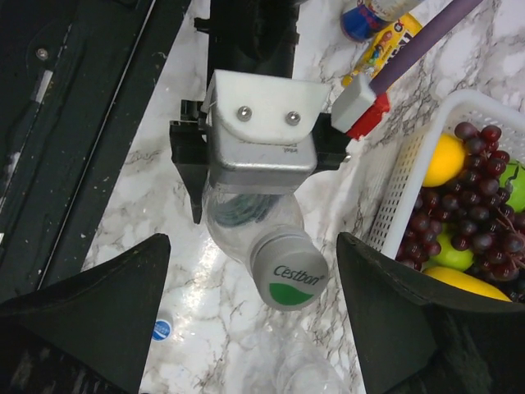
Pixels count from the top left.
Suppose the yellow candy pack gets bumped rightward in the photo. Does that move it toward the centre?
no
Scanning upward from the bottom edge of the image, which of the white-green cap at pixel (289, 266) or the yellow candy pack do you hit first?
the white-green cap
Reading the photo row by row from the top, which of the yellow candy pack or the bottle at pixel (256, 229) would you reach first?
the yellow candy pack
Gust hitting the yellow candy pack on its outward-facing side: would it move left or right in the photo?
left
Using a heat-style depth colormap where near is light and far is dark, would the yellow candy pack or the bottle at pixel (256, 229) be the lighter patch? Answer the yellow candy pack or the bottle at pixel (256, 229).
the bottle
